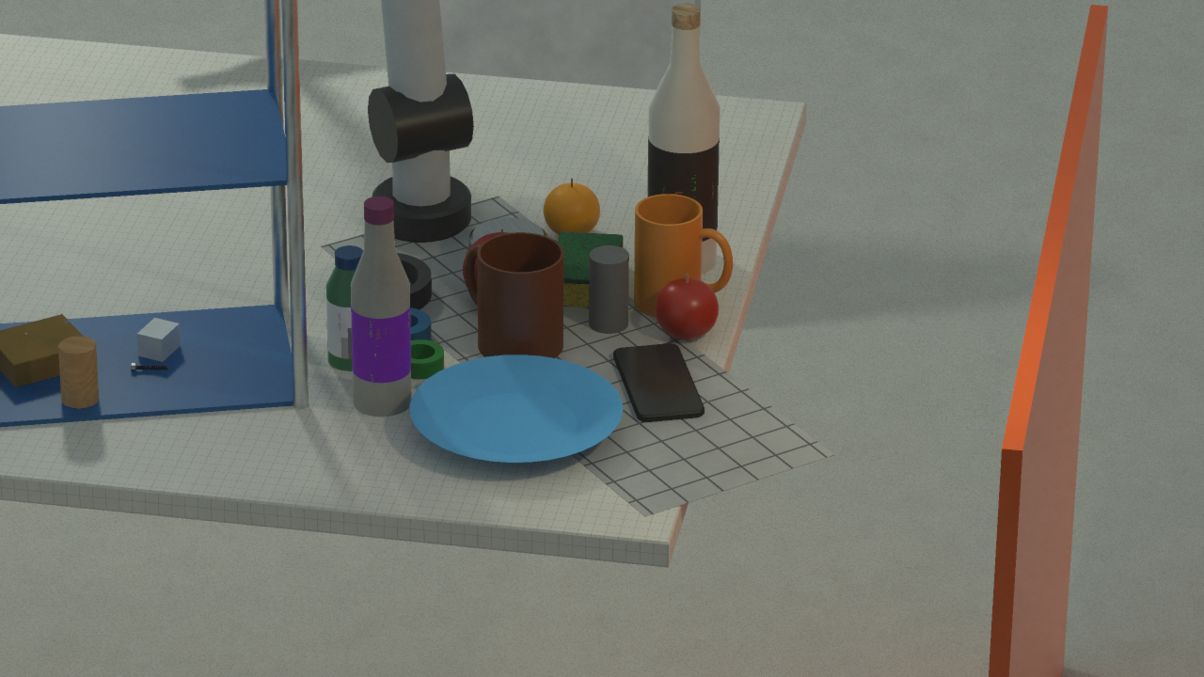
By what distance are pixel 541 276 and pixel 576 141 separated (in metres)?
0.523

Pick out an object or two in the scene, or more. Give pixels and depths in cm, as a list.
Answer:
- cylinder (609, 289): 485.2 cm

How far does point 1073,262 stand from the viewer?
5009 mm

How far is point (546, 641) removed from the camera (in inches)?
225.40

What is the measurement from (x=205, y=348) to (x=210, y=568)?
1.073 m

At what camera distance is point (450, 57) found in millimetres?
6254

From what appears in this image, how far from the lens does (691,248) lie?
4.877 meters

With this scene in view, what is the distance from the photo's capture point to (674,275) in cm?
488.3

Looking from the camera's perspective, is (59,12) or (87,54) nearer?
(87,54)

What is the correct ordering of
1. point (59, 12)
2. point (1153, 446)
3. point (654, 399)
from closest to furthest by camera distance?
point (654, 399) < point (1153, 446) < point (59, 12)

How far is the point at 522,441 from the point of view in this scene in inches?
184.11

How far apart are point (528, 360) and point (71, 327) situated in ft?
1.570

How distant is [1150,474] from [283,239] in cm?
163.3

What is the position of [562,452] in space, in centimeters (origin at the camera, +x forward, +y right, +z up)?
(463.4, -3.9, -11.5)

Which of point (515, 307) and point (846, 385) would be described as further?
point (846, 385)

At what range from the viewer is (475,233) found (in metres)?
4.997

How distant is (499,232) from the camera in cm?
491.5

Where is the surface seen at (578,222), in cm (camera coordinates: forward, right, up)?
(503.3, -2.5, 12.6)
